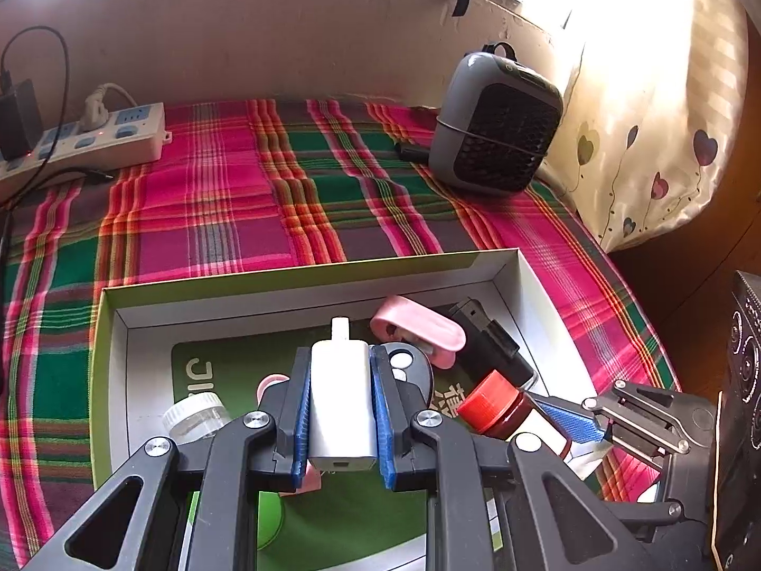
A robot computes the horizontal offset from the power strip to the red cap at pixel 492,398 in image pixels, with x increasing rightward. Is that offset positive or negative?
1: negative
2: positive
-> 2
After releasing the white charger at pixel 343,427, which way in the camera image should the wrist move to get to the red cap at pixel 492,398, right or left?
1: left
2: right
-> 2
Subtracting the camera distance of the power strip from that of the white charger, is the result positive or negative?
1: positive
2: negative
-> 2
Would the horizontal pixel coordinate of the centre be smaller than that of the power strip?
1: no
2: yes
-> 1
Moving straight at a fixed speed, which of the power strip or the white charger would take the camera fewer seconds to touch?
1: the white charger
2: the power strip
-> 1
